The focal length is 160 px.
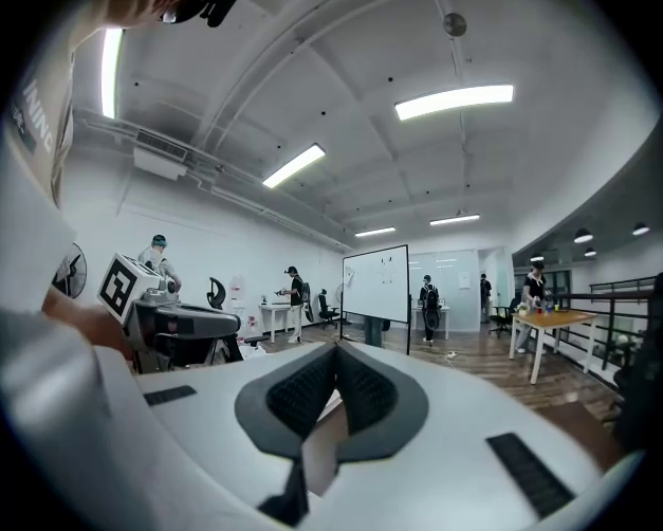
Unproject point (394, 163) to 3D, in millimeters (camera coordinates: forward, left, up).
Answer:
(2866, -1317, 2143)

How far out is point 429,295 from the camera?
131.61 inches

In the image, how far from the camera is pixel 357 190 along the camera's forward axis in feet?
13.08

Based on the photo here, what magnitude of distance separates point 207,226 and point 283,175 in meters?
1.91

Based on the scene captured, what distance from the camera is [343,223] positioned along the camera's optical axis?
18.167ft

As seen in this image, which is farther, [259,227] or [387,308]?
[259,227]

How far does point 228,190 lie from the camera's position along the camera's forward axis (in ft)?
8.78

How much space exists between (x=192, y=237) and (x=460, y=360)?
5.18 m

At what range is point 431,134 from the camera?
200.8cm

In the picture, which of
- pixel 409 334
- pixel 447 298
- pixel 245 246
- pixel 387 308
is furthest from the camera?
pixel 447 298

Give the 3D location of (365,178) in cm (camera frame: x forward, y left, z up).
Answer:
(336.2, -77.1, 201.6)

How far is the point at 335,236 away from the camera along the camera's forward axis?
18.258 ft

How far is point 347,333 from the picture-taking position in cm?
406.5

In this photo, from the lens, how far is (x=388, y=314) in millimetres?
1826

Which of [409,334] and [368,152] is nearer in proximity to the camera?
[409,334]

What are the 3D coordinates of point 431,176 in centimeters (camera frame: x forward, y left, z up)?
(302.4, -230.9, 207.2)

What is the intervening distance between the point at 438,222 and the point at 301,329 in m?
4.55

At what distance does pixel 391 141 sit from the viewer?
235.9 cm

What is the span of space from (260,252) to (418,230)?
4.76 metres

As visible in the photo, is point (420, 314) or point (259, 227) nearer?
point (259, 227)

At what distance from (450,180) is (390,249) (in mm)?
2957

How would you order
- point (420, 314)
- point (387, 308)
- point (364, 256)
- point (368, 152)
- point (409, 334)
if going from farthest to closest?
point (420, 314), point (368, 152), point (364, 256), point (387, 308), point (409, 334)

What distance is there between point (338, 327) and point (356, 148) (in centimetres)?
470.8
